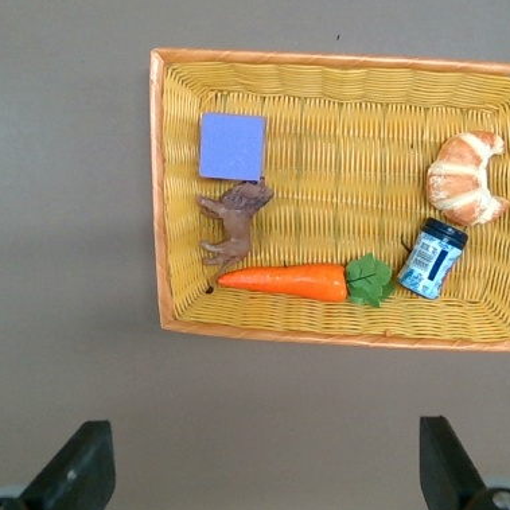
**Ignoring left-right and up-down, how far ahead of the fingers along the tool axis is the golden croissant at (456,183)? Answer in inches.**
14.4 inches

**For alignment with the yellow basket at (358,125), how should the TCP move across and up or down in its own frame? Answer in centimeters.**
7.4 centimeters right, then 13.1 centimeters up

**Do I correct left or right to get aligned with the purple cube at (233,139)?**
Left

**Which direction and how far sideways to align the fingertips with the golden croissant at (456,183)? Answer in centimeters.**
16.8 centimeters right

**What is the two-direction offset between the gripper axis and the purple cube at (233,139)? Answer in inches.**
2.1 inches left, then 4.4 inches up

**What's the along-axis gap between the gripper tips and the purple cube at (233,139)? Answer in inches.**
13.9 inches

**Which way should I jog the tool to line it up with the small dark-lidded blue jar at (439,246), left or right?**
Right

